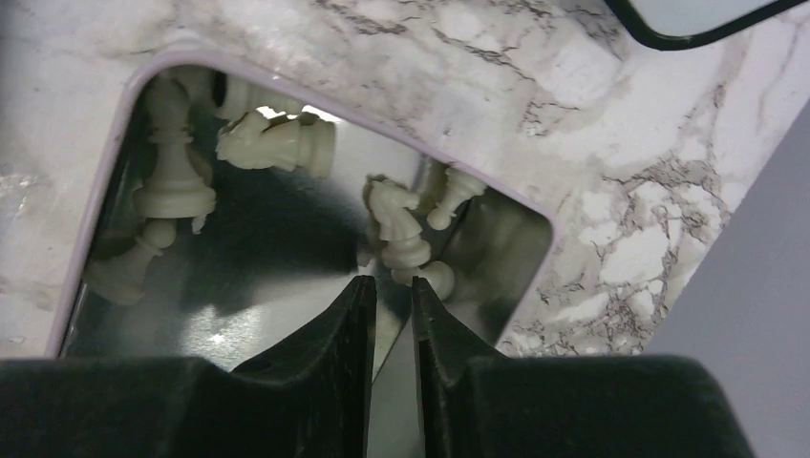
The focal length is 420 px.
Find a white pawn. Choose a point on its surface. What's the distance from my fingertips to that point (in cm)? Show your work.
Where the fingertips would meet: at (392, 284), depth ≈ 14.9 cm
White pawn: at (465, 186), depth ≈ 14.7 cm
Forward = object depth - fingertip depth = 14.7 - 14.9 = -0.2 cm
Right of the fingertips ≈ 2.6 cm
Down from the fingertips ≈ -3.5 cm
Total distance = √(forward² + right² + down²) = √((-0.2)² + 2.6² + (-3.5)²) = 4.4 cm
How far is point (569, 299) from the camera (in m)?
0.229
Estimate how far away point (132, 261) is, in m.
0.114
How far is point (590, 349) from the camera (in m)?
0.261
